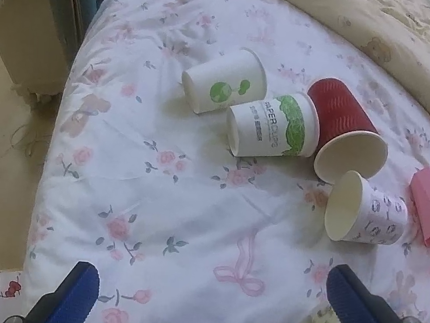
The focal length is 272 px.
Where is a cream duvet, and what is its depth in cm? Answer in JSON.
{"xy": [407, 20], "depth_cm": 54.2}
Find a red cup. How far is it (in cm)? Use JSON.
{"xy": [347, 130], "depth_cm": 24.1}
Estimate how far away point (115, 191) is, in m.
0.245
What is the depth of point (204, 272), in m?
0.228
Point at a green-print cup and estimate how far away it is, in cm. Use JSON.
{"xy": [274, 125], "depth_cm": 25.2}
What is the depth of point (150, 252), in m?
0.233
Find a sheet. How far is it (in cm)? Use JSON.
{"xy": [166, 223], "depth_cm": 24.6}
